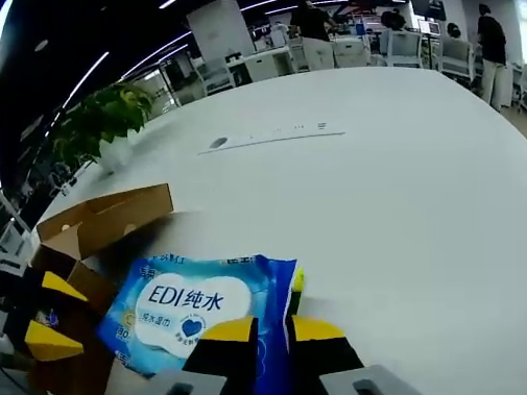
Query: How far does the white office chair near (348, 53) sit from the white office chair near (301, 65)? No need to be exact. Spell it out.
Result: sixty-three centimetres
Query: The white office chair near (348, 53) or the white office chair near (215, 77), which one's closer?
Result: the white office chair near (348, 53)
